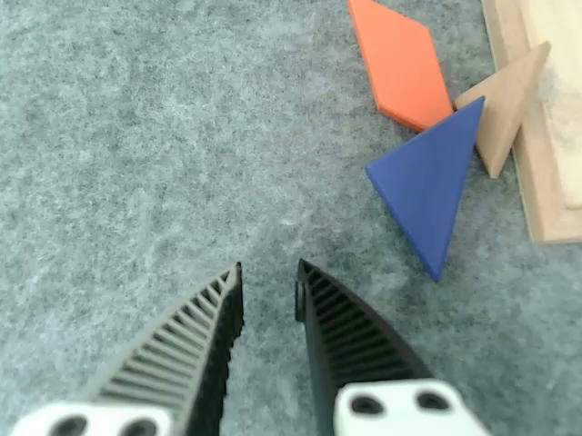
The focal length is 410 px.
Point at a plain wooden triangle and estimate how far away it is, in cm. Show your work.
Pixel: (505, 113)
Opposite edges: (472, 88), (525, 113)
Size in pixels = √((525 - 472)² + (113 - 88)²) = 59 px
Actual size ≈ 2.1 cm
Distance = focal length × actual size / size in pixels = 410 × 2.1 / 59 = 14.6 cm
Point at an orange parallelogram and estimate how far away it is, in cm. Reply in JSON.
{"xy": [401, 58], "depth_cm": 15.6}
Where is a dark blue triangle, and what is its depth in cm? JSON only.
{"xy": [432, 181], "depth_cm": 14.3}
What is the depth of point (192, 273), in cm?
15.2
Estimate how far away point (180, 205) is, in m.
0.158
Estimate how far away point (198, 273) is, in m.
0.152
